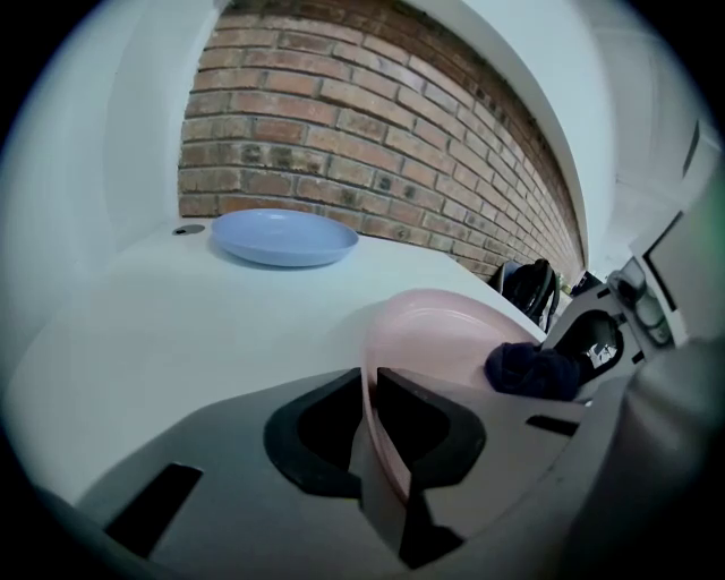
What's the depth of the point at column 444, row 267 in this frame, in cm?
That's 42.3 cm.
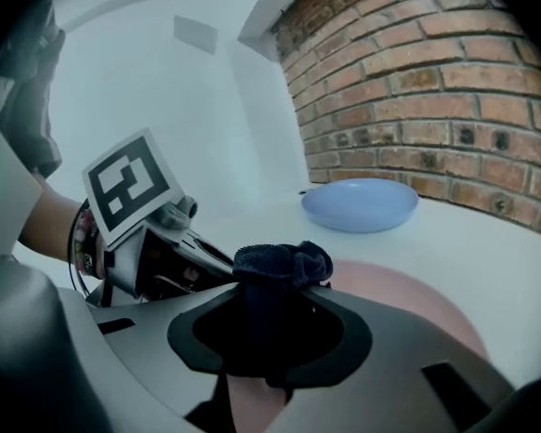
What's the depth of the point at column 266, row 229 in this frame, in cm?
That's 32.3 cm.
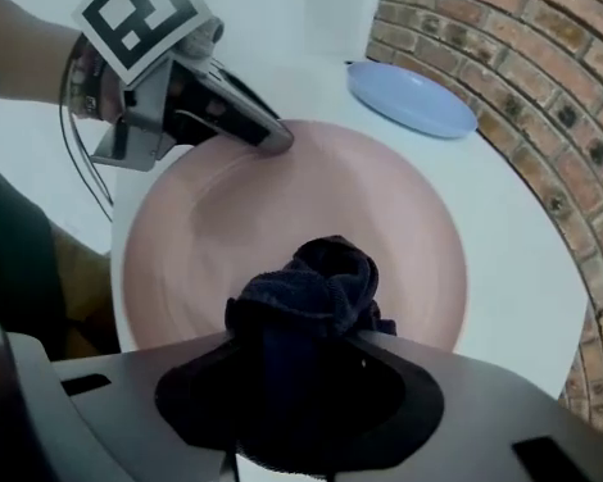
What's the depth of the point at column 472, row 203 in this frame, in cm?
That's 19.4 cm.
